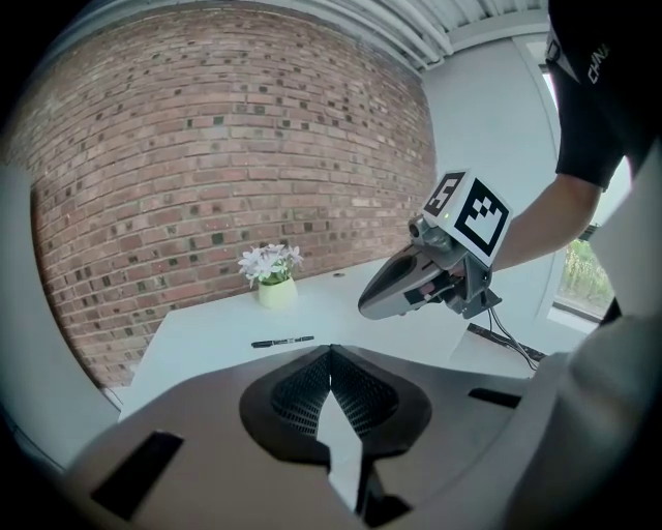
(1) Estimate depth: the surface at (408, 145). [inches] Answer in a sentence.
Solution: Looking through the camera, the surface at (408, 145) is about 36.4 in away.
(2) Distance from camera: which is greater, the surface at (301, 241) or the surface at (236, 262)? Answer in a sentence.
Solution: When the surface at (301, 241) and the surface at (236, 262) are compared by camera distance, the farther is the surface at (301, 241).
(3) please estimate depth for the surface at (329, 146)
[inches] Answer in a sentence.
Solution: From where the picture was taken, the surface at (329, 146) is about 25.7 in away.
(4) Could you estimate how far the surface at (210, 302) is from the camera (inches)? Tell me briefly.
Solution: The depth of the surface at (210, 302) is 20.2 in.
